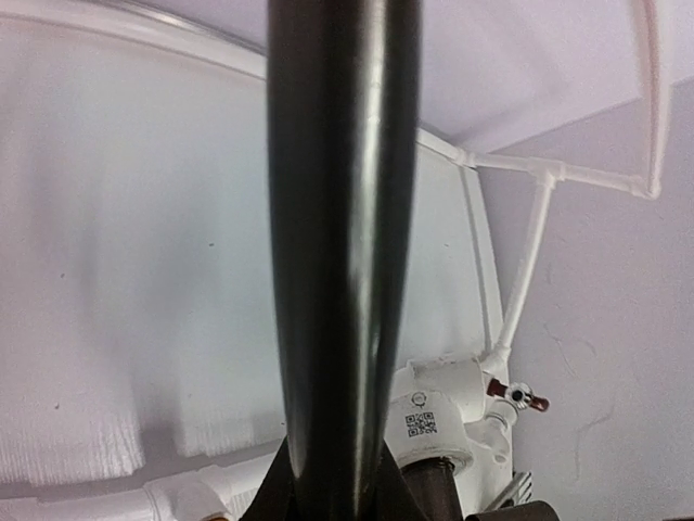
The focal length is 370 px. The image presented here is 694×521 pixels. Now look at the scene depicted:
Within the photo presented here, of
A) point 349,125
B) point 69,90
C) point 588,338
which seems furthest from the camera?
point 588,338

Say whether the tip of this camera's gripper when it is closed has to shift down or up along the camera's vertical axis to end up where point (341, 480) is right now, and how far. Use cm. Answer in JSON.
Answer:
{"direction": "up", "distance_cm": 1.7}

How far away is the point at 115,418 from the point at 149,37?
0.345m

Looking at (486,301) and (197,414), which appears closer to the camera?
(197,414)

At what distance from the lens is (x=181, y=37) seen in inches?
12.23

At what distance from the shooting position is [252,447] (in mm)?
294

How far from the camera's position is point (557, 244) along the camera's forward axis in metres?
0.673

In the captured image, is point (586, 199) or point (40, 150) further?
point (586, 199)

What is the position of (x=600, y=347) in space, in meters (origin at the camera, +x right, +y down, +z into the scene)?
(0.520, 0.186, 0.589)

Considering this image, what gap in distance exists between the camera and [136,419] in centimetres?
23.4

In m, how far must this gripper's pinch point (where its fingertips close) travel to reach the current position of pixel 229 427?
0.235

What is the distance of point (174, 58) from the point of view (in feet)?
1.054

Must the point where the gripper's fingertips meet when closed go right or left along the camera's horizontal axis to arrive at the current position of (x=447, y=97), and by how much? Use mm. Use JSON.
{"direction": "right", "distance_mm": 192}

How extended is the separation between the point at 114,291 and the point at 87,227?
5.5cm

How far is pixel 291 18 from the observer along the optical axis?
0.032 m

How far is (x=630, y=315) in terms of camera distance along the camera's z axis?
552mm

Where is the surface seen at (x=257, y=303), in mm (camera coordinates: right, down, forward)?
(-75, 46, 338)

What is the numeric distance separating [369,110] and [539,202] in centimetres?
65.1

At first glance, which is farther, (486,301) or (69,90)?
(486,301)

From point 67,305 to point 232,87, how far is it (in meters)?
0.279

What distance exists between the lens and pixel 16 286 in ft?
0.637

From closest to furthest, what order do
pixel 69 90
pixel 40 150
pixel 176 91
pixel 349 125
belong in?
pixel 349 125 → pixel 40 150 → pixel 69 90 → pixel 176 91

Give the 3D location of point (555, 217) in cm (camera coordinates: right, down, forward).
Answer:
(45.7, -7.6, 68.0)

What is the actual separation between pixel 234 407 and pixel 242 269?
12.5 cm

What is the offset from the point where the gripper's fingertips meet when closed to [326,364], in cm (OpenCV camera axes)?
(-0.2, -3.9, -5.1)

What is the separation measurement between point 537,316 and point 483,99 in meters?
0.451

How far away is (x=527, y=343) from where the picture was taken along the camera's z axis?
702 millimetres
